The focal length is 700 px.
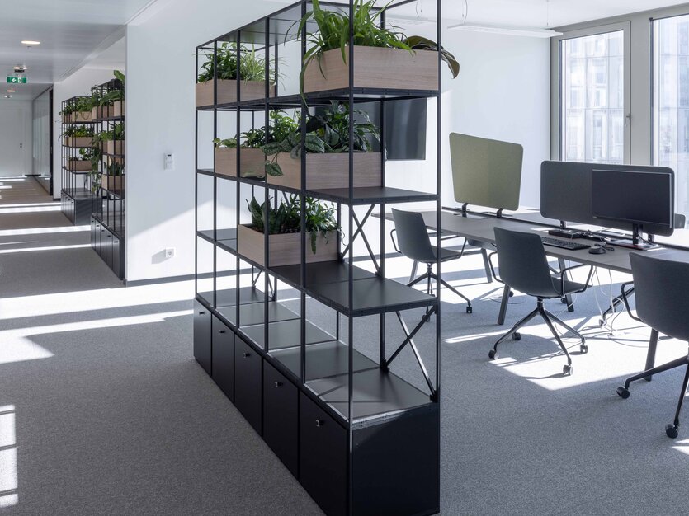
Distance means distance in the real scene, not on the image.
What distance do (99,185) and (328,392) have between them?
6252mm

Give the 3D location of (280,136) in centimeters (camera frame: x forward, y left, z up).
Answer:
(322, 29, 56)

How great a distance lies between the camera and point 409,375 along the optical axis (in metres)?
4.15

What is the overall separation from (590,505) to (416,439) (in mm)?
718

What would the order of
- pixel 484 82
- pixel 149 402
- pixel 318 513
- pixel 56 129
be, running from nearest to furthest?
pixel 318 513 < pixel 149 402 < pixel 484 82 < pixel 56 129

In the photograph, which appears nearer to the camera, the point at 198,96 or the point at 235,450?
the point at 235,450

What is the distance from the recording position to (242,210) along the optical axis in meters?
7.05

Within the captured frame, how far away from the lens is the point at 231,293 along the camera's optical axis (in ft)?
14.0

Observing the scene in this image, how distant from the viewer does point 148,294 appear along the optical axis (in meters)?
6.17

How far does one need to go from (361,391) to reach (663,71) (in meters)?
6.44

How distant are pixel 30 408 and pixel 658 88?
275 inches

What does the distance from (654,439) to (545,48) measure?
6.55 m

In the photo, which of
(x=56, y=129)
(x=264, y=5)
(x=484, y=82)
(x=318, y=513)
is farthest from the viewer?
(x=56, y=129)

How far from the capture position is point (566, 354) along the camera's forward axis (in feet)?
13.9

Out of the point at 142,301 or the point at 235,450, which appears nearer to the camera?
the point at 235,450

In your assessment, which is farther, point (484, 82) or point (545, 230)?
point (484, 82)

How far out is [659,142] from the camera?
7.75 m

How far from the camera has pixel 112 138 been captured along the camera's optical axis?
7.10 meters

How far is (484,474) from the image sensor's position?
114 inches

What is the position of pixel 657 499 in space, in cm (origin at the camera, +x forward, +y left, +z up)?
(268, -118, -91)

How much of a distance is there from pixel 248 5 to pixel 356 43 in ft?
15.4

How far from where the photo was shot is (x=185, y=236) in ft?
22.1

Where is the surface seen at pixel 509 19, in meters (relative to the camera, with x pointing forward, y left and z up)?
(8.08, -1.89, 2.73)
